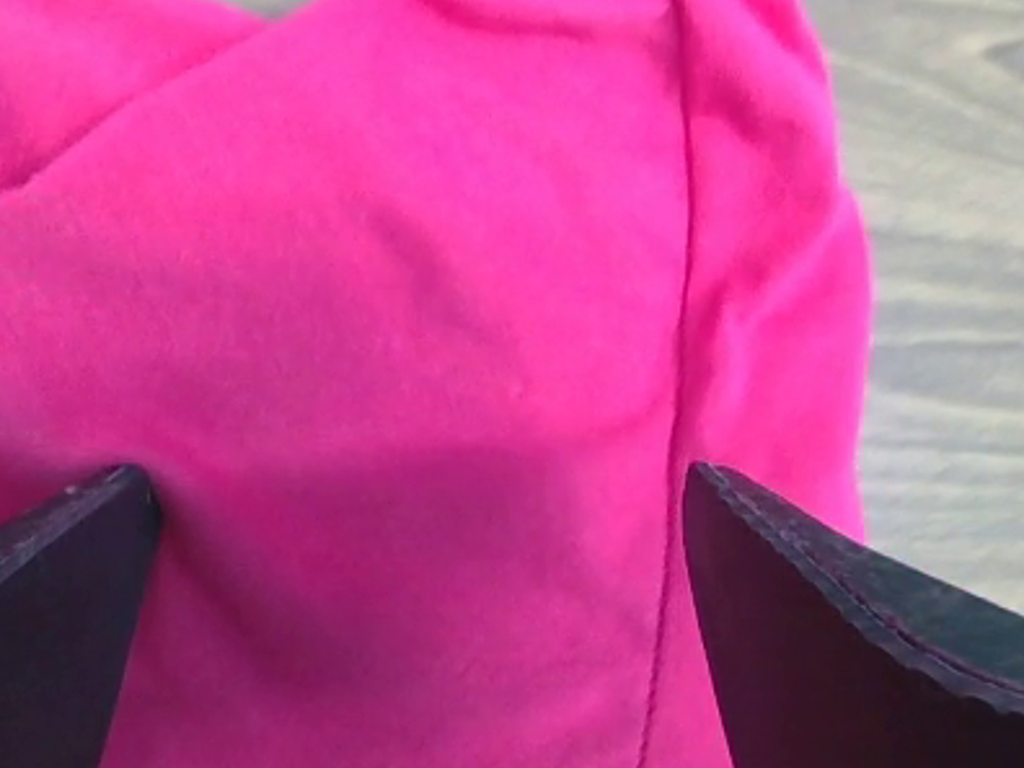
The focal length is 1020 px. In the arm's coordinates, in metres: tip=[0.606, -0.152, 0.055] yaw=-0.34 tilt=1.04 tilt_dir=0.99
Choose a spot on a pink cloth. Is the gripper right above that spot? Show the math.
Pink cloth: at (412, 267)
Where the gripper would land: (392, 484)
Error right in the picture ~ 0.003 m
Error up in the picture ~ 0.035 m
Picture right, in the arm's axes = (cos(yaw), sin(yaw)) = (cos(-0.34), sin(-0.34)) = (0.943, -0.333)
Picture up, in the arm's axes = (-sin(yaw), cos(yaw)) = (0.333, 0.943)
Move = error right * picture right + error up * picture up = 0.003 * (0.943, -0.333) + 0.035 * (0.333, 0.943) = (0.014, 0.032) m
Goal = tip + move = (0.606, -0.152) + (0.014, 0.032) = (0.620, -0.120) m
Length of the move = sqrt(0.014**2 + 0.032**2) = 0.035 m
Lined up (within 0.02 m)? 0.035 >= 0.02, so no
